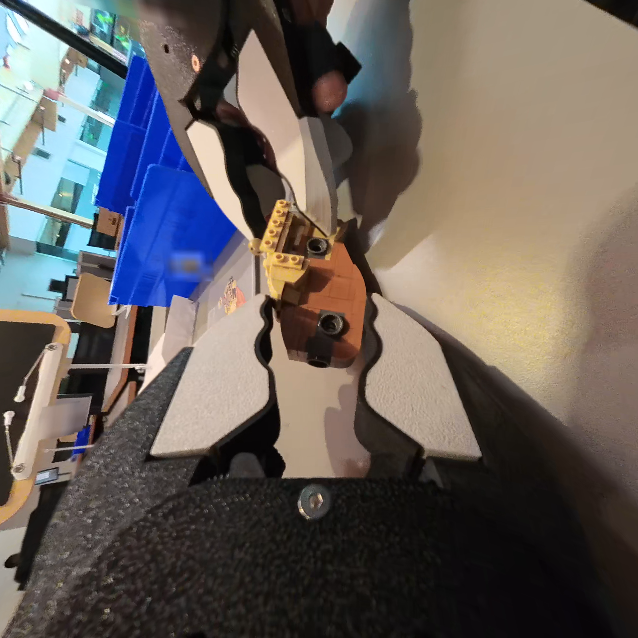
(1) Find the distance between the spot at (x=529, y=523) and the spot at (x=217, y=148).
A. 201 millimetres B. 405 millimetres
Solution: A
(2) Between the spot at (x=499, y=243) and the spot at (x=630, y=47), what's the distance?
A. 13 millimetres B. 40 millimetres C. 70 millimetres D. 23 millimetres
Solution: C
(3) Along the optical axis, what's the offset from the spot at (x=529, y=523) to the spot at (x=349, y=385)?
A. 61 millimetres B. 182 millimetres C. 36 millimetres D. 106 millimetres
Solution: D
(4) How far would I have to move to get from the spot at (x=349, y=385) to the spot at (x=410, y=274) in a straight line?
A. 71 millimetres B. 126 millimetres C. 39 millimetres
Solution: A
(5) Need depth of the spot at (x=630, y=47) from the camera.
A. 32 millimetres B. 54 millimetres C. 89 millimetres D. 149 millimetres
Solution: C
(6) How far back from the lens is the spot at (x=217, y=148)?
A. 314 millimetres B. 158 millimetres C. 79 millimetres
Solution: B
